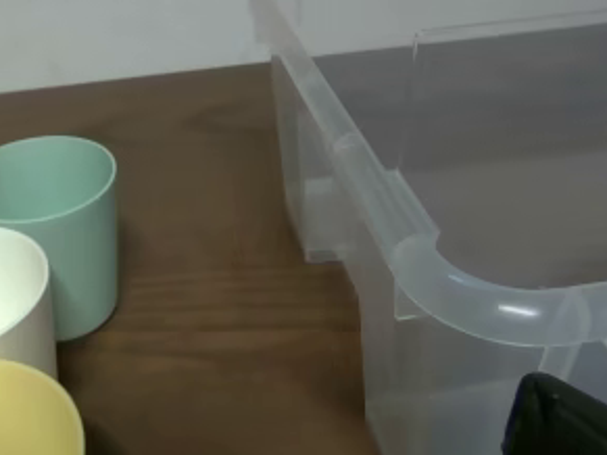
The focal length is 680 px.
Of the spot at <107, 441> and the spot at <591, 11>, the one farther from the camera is the spot at <591, 11>.
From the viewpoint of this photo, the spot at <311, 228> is 385 millimetres away.
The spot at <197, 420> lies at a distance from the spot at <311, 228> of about 131 millimetres.
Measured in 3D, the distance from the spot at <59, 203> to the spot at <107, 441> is 124 millimetres.
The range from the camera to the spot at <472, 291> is 171 millimetres.
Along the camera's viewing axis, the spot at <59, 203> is 339 millimetres out.
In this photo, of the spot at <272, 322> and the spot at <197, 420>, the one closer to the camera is the spot at <197, 420>.
